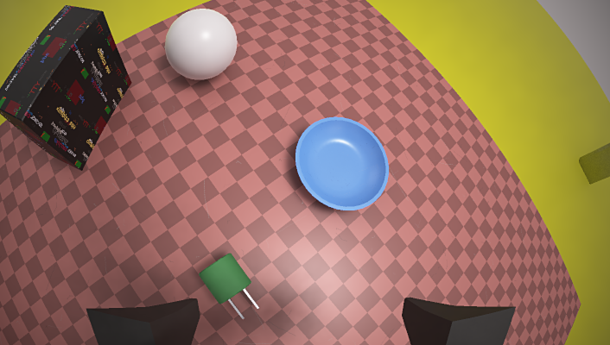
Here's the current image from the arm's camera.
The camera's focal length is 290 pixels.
### Farther one, the bowl at <341, 163> or the spot at pixel <401, 89>?
the spot at pixel <401, 89>

### what depth is the ball at <200, 44> at
Round it. Say it as you would aloud.
twenty centimetres

### Which one is more distant from the lens: the spot at pixel <360, 251> or the plug at <225, 280>?
the spot at pixel <360, 251>

### which is nearer, the box at <66, 85> or the spot at pixel <257, 234>
the box at <66, 85>

### Which is closer to where the photo was taken from, the spot at pixel <415, 94> or the spot at pixel <283, 322>?
the spot at pixel <283, 322>

